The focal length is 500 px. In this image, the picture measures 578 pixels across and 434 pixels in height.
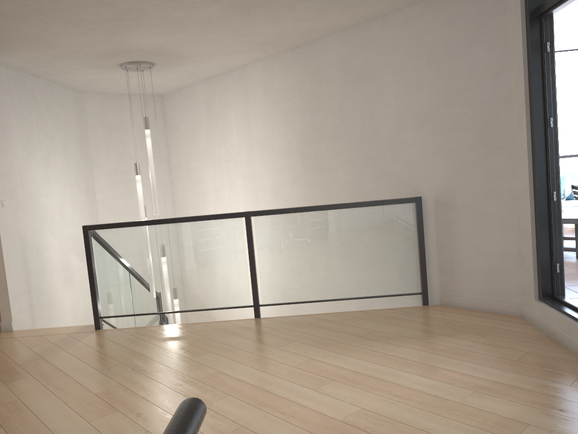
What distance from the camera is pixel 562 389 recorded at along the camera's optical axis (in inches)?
109

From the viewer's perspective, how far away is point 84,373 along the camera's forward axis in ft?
12.0

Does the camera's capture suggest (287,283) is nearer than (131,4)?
No

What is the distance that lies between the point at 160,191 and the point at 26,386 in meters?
4.60

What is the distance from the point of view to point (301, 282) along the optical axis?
4.65m

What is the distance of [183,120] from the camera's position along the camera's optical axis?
24.5 ft

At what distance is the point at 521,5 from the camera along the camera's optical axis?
11.8 ft

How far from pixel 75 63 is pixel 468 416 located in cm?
507

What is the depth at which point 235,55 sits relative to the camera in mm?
5672

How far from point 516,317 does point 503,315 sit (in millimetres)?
106

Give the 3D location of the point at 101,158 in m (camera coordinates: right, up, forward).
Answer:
(-2.69, 0.84, 7.21)

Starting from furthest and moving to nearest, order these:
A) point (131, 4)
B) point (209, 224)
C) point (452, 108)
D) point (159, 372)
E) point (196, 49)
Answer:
1. point (196, 49)
2. point (209, 224)
3. point (452, 108)
4. point (131, 4)
5. point (159, 372)

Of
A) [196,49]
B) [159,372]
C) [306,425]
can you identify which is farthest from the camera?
[196,49]

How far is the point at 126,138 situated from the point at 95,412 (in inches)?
204

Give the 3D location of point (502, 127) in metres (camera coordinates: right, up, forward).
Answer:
(1.70, 0.71, 3.98)

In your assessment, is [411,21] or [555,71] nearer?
[555,71]

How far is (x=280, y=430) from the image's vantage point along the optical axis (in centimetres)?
259

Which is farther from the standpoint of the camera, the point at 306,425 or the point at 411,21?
the point at 411,21

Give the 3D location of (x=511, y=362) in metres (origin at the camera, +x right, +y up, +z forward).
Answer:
(1.41, -0.92, 3.18)

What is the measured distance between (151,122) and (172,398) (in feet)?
18.0

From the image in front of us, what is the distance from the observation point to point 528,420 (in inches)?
97.2

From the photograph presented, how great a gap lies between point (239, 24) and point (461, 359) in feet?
11.0

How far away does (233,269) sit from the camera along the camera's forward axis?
4.67m
